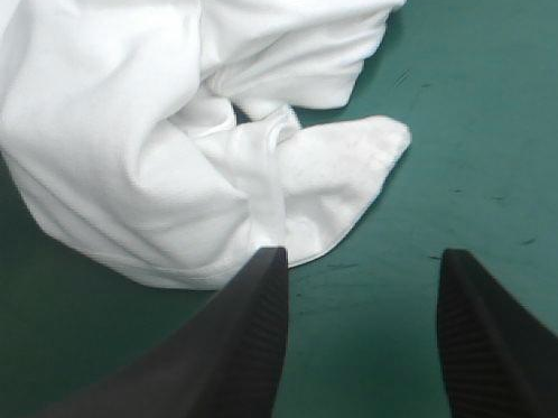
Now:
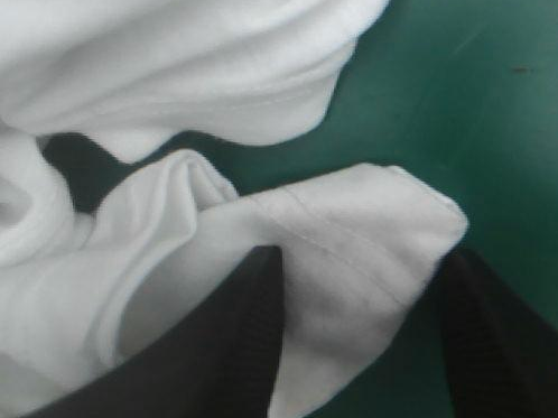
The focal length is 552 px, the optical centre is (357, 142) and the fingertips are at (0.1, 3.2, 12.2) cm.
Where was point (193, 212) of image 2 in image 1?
[292, 130]
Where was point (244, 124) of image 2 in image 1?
[319, 91]
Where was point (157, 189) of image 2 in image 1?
[277, 120]
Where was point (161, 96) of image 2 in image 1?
[290, 73]
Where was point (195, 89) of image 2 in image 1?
[305, 68]
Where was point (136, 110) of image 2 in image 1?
[277, 82]
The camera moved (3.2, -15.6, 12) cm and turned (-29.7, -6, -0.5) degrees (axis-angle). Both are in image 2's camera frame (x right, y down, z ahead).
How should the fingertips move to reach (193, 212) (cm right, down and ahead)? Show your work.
Match in image 1: (292, 130)
Lens distortion: small
Without the rotation = (292, 130) rotated by (29.7, 6, 0.5) degrees = (347, -188)
Shift in y = -188 − 212 = -400 px
Pixels from centre = -188 − 142 = -330 px
Depth = (focal length × move down − pixels from centre × move ahead) ÷ shift = (552 × (-15.6) − (-330) × 12) ÷ (-400) = (-8611.2 − (-3960)) ÷ (-400) = -4651.2 ÷ (-400) = 11.6 cm
Right of the camera = (x − centre x) × depth ÷ focal length = (193 − 357) × 11.6 ÷ 552 = -3.4 cm
Down from the camera = (y − centre y) × depth ÷ focal length = (212 − 142) × 11.6 ÷ 552 = 1.5 cm
Offset = (right, down, depth) − fingertips = (-3.4, 1.5, 11.6) − (0.1, 3.2, 12.2) = (-3.5, -1.7, -0.6) cm
If I closed now, would that point be between the fingertips? maybe
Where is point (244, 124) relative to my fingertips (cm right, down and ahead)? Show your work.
Match in image 1: (319, 91)
Lens distortion: small
Without the rotation = (319, 91) rotated by (29.7, 6, 0.5) degrees = (378, -244)
Shift in y = -244 − 124 = -368 px
Pixels from centre = -244 − 142 = -386 px
Depth = (focal length × move down − pixels from centre × move ahead) ÷ shift = (552 × (-15.6) − (-386) × 12) ÷ (-368) = (-8611.2 − (-4632)) ÷ (-368) = -3979.2 ÷ (-368) = 10.8 cm
Right of the camera = (x − centre x) × depth ÷ focal length = (244 − 357) × 10.8 ÷ 552 = -2.2 cm
Down from the camera = (y − centre y) × depth ÷ focal length = (124 − 142) × 10.8 ÷ 552 = -0.4 cm
Offset = (right, down, depth) − fingertips = (-2.2, -0.4, 10.8) − (0.1, 3.2, 12.2) = (-2.3, -3.6, -1.4) cm
If I closed now, would that point be between the fingertips? no
